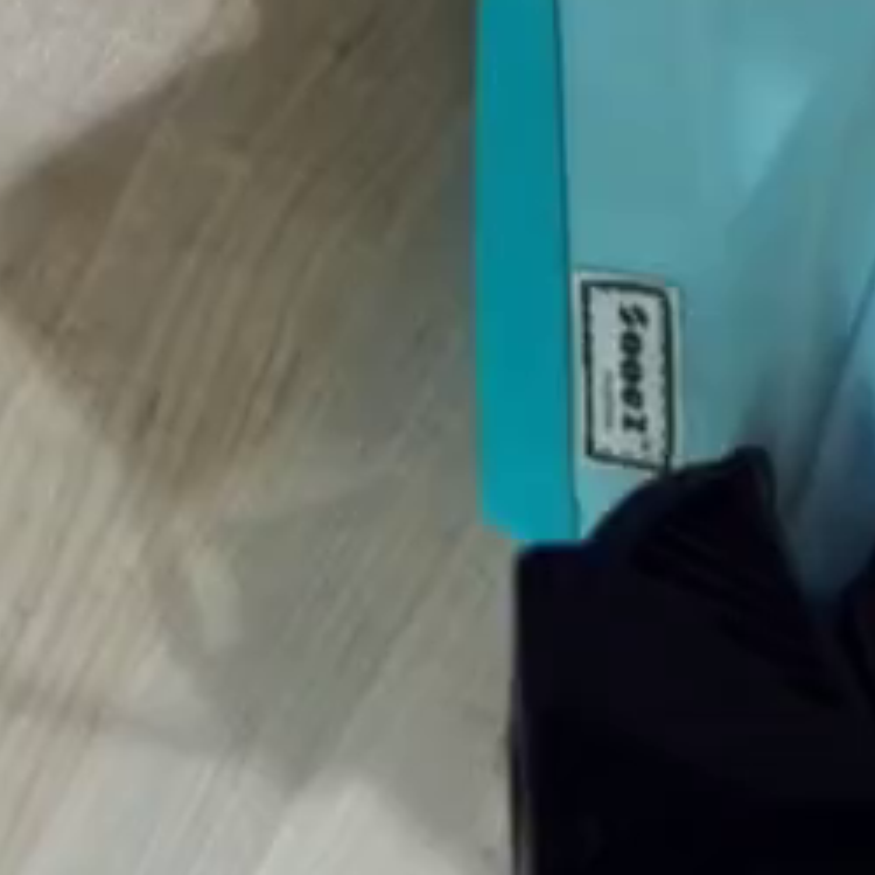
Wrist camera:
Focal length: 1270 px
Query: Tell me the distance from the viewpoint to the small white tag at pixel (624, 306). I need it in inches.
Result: 7.9 in or so.
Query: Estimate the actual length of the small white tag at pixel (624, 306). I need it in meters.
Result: Maybe 0.030 m.
